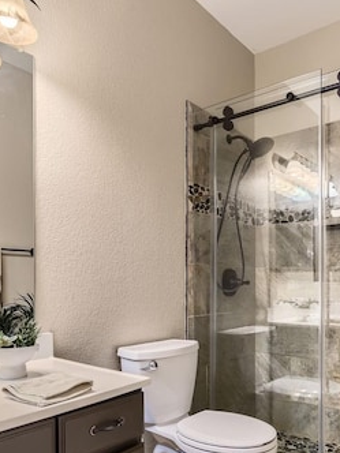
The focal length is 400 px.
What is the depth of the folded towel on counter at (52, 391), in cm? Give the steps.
Opposite edges: (9, 397), (92, 380)
Actual size ≈ 23.5 cm
Size in the image = √((92 − 9)² + (397 − 380)²) = 85 px
Depth = focal length × actual size / size in the image = 400 × 23.5 / 85 = 110.6 cm
